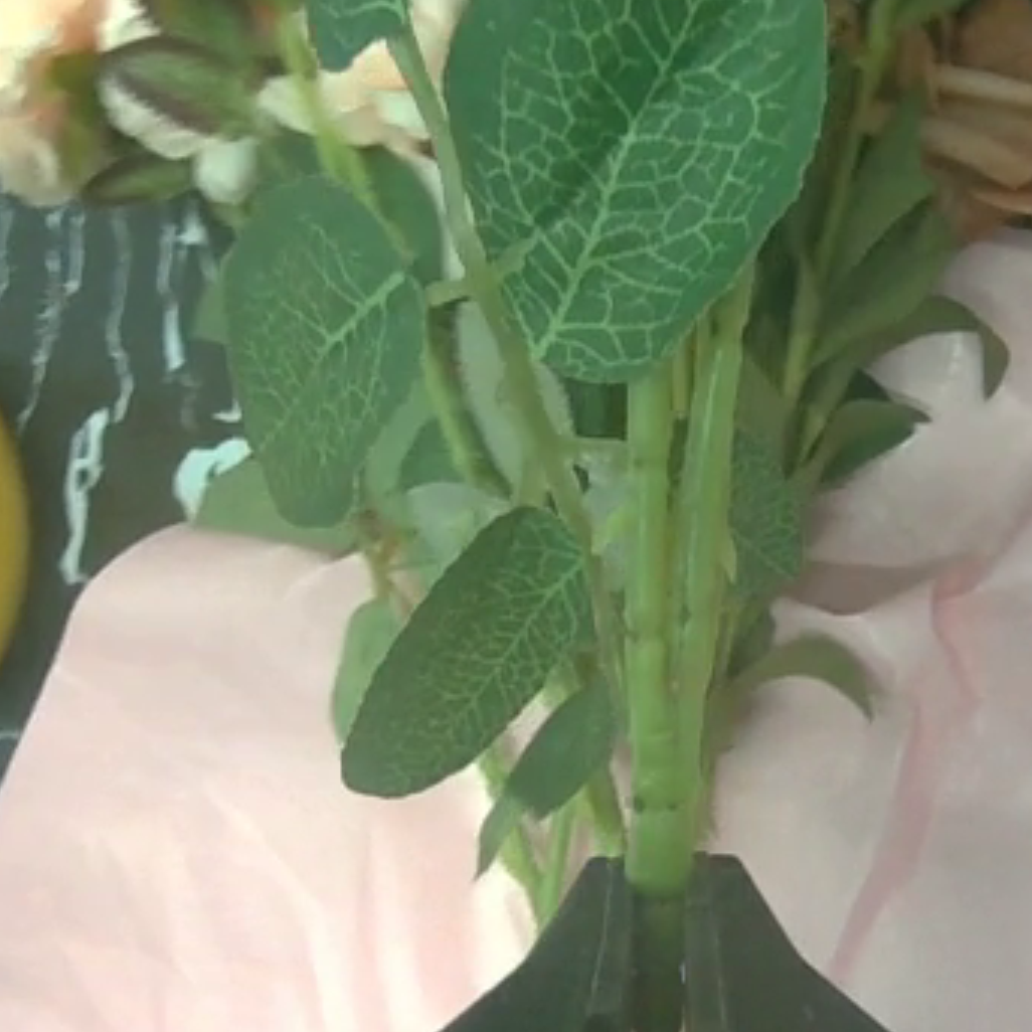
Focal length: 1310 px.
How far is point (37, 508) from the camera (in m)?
0.399
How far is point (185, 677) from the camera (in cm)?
35.1
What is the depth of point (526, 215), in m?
0.111
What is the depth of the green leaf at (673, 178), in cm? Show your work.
Physical span ≈ 2.8 cm
Edges: (466, 178), (801, 178)
Apparent span = 801 − 466 = 335 px
Depth = focal length × physical span / apparent span = 1310 × 2.8 / 335 = 10.9 cm
